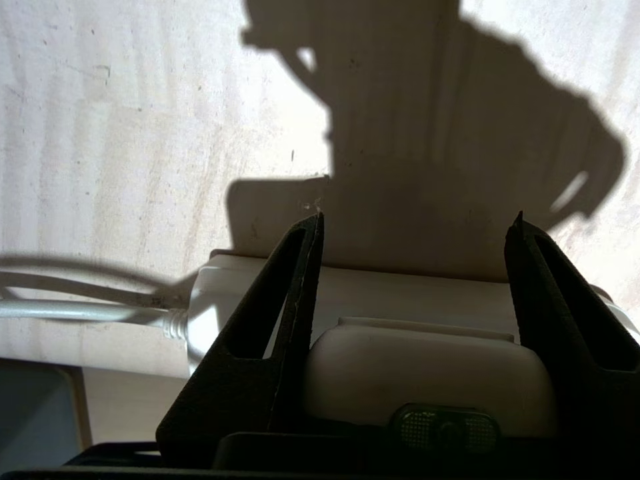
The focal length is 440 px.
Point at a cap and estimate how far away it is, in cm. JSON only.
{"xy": [419, 379], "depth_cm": 7.5}
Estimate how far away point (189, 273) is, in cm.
17.5
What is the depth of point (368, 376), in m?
0.075
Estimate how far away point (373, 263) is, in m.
0.173
